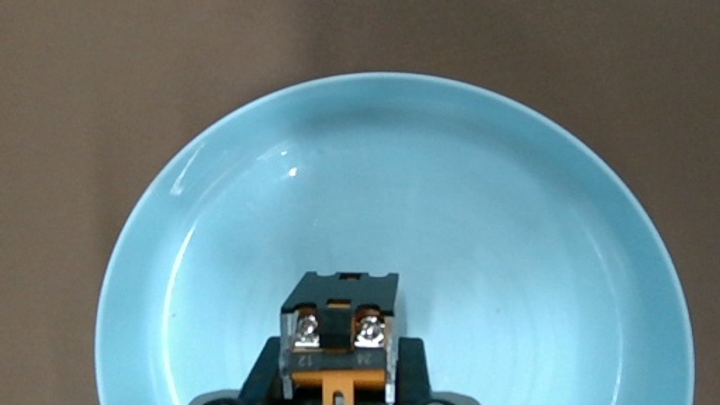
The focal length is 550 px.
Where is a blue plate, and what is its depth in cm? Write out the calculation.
Pixel: (543, 298)
Edge pixels: (124, 228), (684, 302)
Span in the image = √((684 − 124)² + (302 − 228)²) = 565 px
Physical span ≈ 17.2 cm
Distance from the camera = focal length × physical span ÷ span in the image = 550 × 17.2 ÷ 565 = 16.7 cm
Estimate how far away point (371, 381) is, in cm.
12.6
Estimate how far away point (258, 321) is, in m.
0.186
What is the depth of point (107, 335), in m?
0.178
